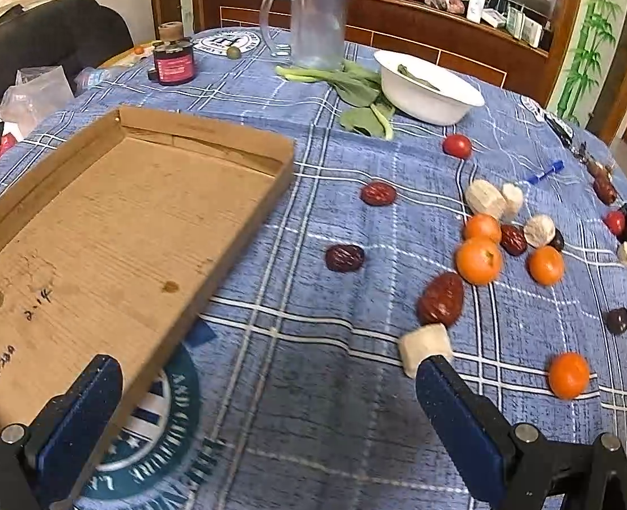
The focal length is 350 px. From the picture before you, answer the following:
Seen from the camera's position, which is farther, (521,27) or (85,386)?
(521,27)

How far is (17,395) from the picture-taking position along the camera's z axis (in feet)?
0.465

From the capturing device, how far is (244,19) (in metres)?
0.987

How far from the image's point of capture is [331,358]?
0.644 feet

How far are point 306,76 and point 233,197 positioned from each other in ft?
0.881

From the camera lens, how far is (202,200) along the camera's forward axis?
267 millimetres

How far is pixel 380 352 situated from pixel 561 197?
0.332 metres

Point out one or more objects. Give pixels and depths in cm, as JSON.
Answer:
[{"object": "cardboard tray", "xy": [102, 265], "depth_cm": 21.3}, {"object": "long red date", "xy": [440, 299], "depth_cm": 20.8}, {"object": "pale chunk", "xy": [423, 348], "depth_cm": 17.9}]

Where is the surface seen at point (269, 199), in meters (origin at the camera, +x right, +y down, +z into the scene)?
(-0.031, -0.039, 0.245)

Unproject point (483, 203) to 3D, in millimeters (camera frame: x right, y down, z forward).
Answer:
(149, -44, 277)

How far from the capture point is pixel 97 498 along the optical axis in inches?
4.78

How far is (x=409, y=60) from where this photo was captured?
43.0 cm

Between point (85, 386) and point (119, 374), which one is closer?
point (85, 386)

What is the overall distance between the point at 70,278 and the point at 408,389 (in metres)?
0.236

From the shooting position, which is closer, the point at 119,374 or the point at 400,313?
the point at 119,374

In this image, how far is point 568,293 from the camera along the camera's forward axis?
0.250m

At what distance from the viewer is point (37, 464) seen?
0.152 feet

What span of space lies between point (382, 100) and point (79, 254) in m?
0.389
